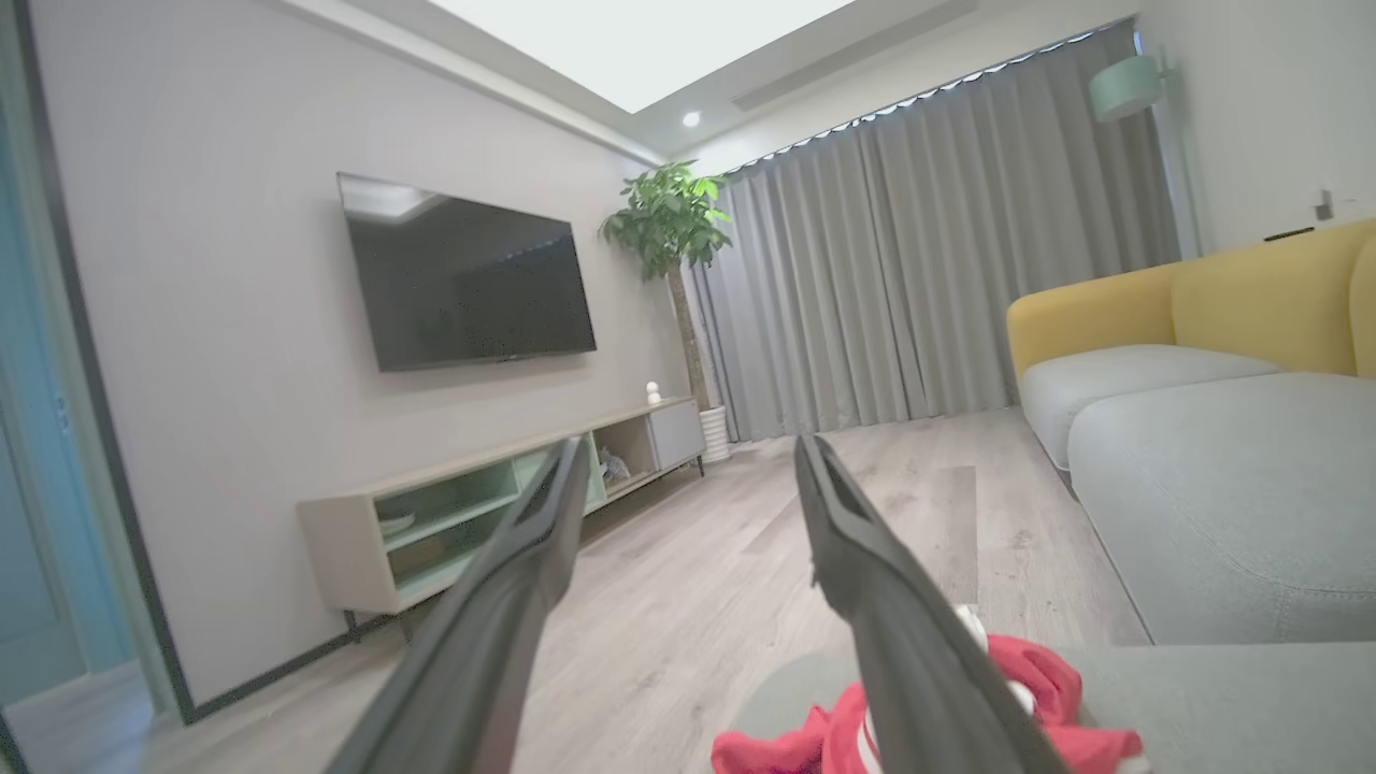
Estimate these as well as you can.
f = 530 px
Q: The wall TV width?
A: about 0.72 metres
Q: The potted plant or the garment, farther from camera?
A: the potted plant
